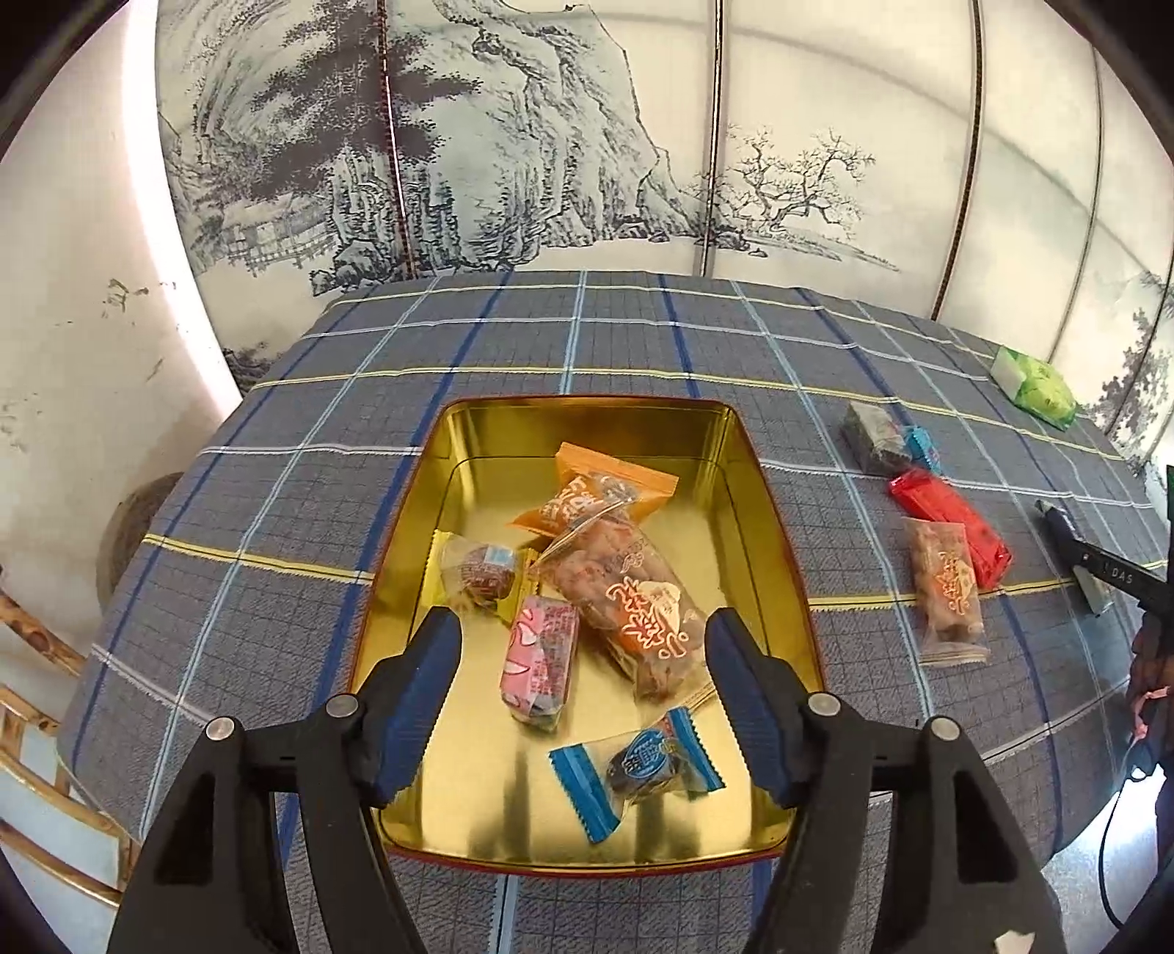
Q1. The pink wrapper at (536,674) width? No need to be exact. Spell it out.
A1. one inch

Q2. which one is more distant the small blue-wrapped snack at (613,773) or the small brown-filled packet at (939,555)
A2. the small brown-filled packet

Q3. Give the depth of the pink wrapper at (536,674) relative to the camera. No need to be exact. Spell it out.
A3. six inches

